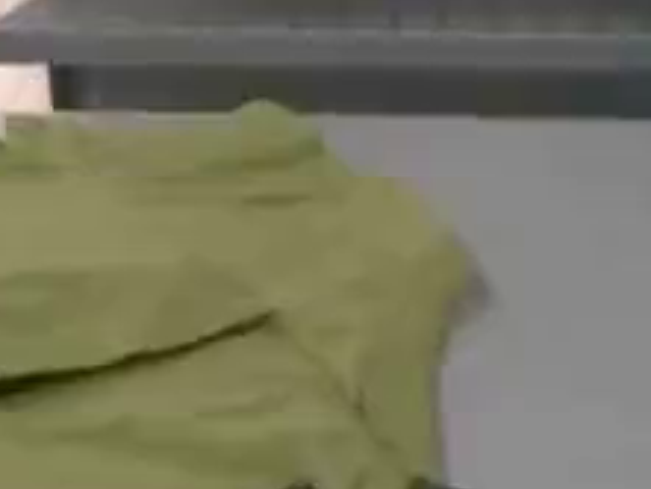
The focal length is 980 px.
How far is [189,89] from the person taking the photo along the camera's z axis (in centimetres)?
147.3

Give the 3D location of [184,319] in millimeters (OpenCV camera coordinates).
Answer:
(-46, 25, 319)

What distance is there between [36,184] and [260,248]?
0.439 ft

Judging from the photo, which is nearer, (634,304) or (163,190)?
(634,304)

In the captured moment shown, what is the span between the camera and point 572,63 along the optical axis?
1.06 metres

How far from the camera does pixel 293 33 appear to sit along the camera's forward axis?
3.564 ft

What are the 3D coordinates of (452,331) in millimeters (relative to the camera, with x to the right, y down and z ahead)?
(42, 29, 321)

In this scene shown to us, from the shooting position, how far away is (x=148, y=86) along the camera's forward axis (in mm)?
1476

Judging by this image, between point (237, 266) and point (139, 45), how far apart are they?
30.85 inches

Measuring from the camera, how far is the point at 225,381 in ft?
0.95

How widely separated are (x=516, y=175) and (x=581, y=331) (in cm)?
15.9

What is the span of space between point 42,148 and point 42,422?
0.791ft

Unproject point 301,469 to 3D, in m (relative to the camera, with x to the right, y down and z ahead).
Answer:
(-0.006, 0.058, 0.248)

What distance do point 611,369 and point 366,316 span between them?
80 millimetres

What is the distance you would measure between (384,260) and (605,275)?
3.27 inches

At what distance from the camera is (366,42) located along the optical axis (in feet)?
3.50

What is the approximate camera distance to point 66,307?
318 mm

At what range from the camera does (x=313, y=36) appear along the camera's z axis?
1074mm

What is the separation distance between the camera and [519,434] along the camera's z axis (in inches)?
10.43
